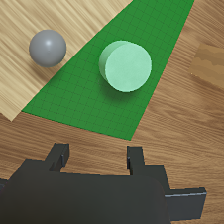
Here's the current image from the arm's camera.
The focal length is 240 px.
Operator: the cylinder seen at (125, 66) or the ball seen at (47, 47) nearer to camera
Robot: The ball.
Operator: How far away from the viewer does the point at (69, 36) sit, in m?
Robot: About 0.251 m.
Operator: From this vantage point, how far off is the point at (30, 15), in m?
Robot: About 0.228 m.
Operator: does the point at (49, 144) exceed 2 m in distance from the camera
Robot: No.
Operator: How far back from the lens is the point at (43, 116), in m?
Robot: About 0.279 m.
